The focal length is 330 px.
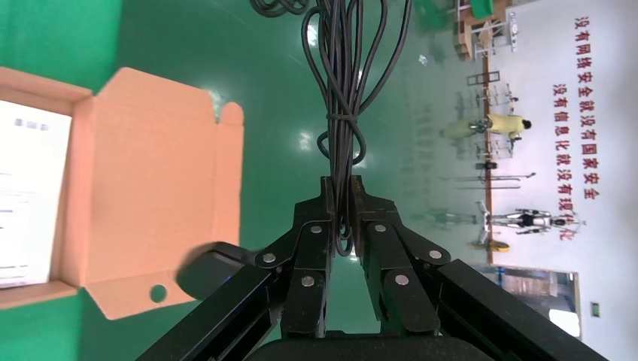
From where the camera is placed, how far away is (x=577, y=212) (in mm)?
4058

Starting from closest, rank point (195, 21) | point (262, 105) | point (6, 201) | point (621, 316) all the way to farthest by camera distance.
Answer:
point (6, 201) → point (195, 21) → point (262, 105) → point (621, 316)

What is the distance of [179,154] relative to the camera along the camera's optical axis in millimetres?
487

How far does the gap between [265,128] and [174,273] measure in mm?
370

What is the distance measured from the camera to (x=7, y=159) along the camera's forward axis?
14.55 inches

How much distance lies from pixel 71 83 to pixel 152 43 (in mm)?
142

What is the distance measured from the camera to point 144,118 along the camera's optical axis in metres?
0.448

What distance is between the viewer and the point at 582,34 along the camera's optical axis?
4.073 m

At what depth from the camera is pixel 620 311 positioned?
3.836 metres

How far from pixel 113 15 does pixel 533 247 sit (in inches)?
197.36

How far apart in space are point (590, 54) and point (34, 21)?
17.643ft

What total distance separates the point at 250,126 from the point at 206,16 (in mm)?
219

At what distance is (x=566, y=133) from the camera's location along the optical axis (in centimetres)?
413.4

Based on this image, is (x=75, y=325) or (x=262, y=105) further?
(x=262, y=105)

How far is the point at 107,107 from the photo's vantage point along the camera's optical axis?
41.3 cm

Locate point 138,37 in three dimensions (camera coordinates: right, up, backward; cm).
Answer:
(-28.0, 22.3, -49.7)

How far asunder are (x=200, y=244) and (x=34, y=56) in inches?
12.48

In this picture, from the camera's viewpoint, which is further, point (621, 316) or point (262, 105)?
point (621, 316)

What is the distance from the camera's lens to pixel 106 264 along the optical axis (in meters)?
0.402

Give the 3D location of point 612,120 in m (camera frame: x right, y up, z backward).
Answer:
(3.515, 0.769, -3.927)

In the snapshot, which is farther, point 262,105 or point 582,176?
point 582,176

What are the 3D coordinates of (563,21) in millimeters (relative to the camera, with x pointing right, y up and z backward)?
(3120, 2095, -4176)

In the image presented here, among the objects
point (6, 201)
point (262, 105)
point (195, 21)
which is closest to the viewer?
point (6, 201)
